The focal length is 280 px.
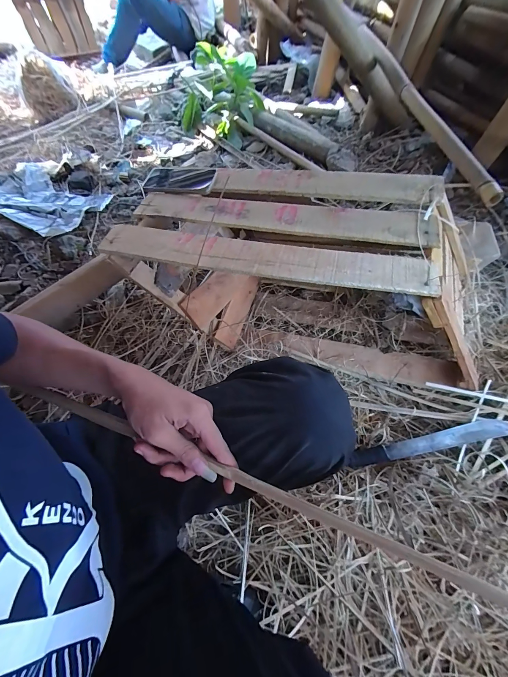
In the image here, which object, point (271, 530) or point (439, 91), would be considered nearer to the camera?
point (271, 530)

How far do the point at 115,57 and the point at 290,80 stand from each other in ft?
3.131

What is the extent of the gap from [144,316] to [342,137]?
3.675 feet

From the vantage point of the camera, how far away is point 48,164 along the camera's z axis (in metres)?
1.160

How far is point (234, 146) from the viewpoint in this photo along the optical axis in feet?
3.972

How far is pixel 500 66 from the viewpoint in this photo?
0.910 metres

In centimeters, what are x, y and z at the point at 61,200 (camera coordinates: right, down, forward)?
(-73.9, -53.0, 107.2)

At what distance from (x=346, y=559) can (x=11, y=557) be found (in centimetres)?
51.2

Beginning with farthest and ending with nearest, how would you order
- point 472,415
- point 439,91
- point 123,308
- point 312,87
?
point 312,87 > point 439,91 > point 123,308 > point 472,415

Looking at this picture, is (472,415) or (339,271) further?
(472,415)

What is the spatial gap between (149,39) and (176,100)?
64.0 cm

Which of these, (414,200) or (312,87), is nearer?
(414,200)

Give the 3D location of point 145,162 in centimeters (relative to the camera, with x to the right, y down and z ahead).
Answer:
(-46.6, -75.8, 120.0)

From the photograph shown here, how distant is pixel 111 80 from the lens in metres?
1.411

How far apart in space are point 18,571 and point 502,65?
1591 mm

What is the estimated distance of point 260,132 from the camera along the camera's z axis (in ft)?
3.966

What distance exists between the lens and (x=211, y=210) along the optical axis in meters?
0.577

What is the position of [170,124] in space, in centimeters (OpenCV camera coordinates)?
(-39.6, -101.9, 133.2)

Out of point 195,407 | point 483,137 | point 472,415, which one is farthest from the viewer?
point 483,137

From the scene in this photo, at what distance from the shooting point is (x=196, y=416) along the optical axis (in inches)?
10.88

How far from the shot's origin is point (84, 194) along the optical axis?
1117 mm

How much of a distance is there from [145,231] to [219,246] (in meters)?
0.161

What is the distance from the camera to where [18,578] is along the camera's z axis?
0.186 meters
